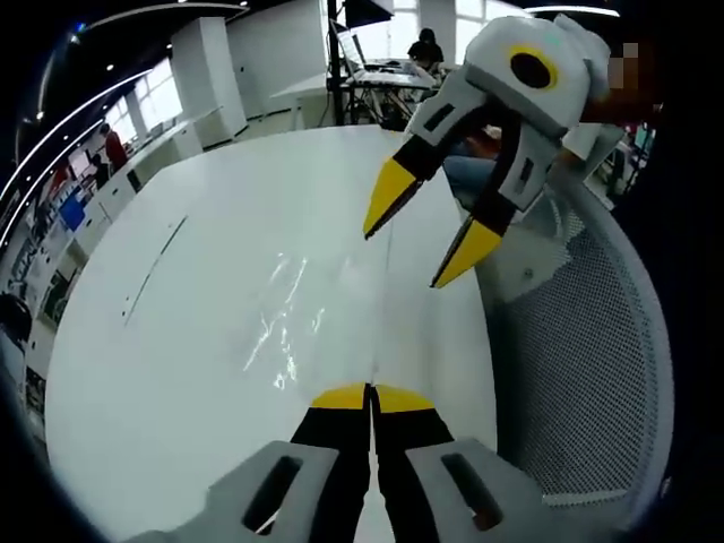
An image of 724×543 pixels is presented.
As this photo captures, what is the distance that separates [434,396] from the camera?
0.683ft

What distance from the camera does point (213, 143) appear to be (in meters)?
3.005

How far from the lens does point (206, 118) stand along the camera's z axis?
2575mm

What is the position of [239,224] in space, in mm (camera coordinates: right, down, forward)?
(-240, -88, 393)

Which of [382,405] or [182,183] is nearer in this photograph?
[382,405]

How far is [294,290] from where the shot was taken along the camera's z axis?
0.974 feet

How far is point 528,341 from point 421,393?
0.140 m

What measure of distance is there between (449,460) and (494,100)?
184 millimetres

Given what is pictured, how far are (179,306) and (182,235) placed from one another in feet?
0.645

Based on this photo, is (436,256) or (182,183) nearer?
(436,256)

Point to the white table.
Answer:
(170, 373)

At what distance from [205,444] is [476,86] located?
1.342 feet

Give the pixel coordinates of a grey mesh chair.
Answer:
(588,362)

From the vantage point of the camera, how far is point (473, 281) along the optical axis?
0.289 m

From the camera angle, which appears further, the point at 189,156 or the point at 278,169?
the point at 189,156

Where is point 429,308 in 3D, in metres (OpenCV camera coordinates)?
(0.071, 0.042, 0.271)

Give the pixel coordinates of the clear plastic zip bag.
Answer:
[289, 328]

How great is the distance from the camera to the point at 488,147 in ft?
0.529

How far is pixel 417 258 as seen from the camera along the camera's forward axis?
1.043 ft

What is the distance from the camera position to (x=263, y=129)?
10.744 ft
